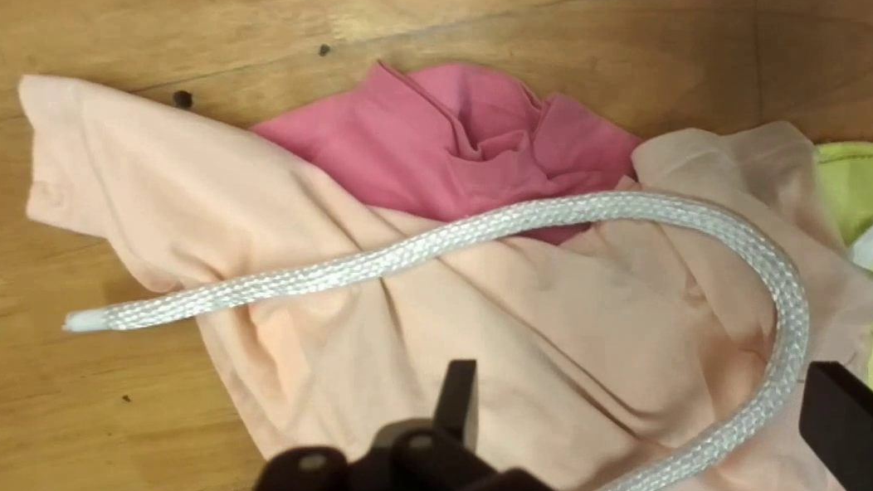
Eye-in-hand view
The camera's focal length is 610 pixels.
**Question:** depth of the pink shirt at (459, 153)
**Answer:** The distance from the camera to the pink shirt at (459, 153) is 28.5 cm.

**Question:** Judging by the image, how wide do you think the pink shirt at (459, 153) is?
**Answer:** The pink shirt at (459, 153) measures 7.6 cm across.

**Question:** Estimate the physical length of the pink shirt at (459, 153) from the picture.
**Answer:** The longest side of the pink shirt at (459, 153) is approximately 16.6 cm.

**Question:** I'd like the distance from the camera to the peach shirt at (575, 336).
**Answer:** The estimated depth of the peach shirt at (575, 336) from the camera is 28.5 cm.

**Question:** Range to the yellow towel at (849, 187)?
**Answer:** The yellow towel at (849, 187) sits 31.8 cm from the camera.

